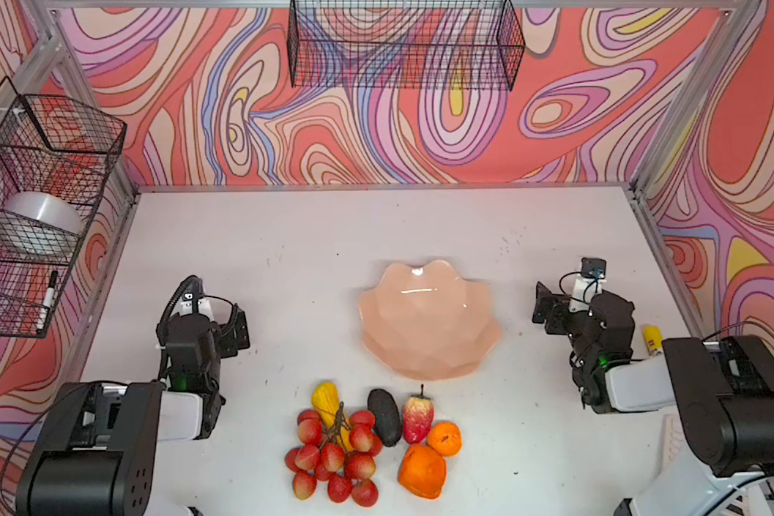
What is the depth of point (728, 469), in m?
0.502
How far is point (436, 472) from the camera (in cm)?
78.4
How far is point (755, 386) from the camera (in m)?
0.545
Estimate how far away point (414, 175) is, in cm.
127.2
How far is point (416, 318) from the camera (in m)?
1.004
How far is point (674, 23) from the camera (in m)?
0.994
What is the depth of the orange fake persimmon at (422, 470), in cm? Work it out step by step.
Endpoints: (417, 495), (428, 444)
True span ≈ 7.3 cm
Span in the image = √((428 - 417)² + (495 - 444)²) = 52 px
Focal length ≈ 540 px
Depth = focal length · true span / span in the image = 540 · 7.3 / 52 = 75.8 cm
